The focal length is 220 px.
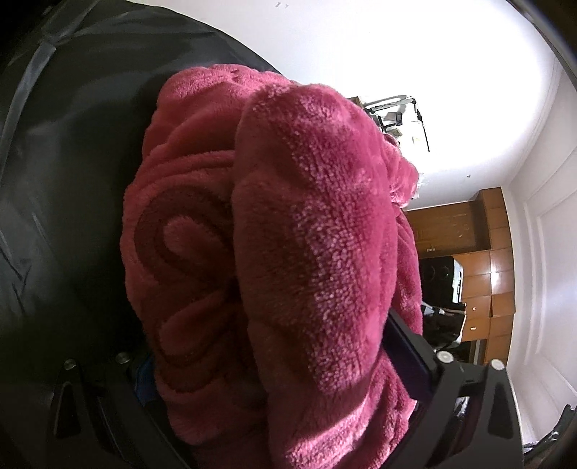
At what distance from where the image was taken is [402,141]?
1.784 metres

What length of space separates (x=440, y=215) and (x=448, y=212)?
184mm

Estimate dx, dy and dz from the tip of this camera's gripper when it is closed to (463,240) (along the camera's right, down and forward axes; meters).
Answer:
(3.171, -0.092, 2.913)

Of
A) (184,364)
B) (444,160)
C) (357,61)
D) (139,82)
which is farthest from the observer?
(444,160)

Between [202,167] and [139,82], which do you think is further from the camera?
[139,82]

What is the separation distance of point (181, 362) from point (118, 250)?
0.068m

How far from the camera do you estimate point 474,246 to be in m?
2.873

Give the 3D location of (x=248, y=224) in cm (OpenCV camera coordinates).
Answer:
(-1.0, -0.5, 5.7)

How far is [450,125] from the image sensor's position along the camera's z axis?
4.626 ft

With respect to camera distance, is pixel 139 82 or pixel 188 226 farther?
pixel 139 82

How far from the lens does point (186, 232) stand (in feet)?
0.211

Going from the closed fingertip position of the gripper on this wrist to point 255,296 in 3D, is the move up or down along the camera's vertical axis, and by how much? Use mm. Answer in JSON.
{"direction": "up", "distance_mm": 20}

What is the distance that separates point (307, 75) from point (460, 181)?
276.3 cm

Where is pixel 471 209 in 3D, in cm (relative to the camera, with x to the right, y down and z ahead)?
(339.7, -63.7, 298.4)

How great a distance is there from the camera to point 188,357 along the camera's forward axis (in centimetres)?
6.2

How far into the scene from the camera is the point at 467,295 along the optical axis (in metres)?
2.599

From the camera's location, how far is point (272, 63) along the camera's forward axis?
40.44 inches

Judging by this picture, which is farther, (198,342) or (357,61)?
(357,61)

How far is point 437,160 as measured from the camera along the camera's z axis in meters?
2.034

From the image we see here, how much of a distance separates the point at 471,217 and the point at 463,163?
1630 mm

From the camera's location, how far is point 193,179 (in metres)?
0.066

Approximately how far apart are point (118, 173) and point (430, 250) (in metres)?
4.333

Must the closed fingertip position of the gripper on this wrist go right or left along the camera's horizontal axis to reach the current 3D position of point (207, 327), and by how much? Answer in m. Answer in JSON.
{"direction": "left", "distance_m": 0.026}

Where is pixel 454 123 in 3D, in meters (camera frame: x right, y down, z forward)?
(1.529, -1.106, 1.357)

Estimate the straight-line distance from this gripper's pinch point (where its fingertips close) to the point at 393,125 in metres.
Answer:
1.929

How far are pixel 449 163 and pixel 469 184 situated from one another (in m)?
0.943

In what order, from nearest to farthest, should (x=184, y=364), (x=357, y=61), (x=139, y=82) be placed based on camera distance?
(x=184, y=364), (x=139, y=82), (x=357, y=61)
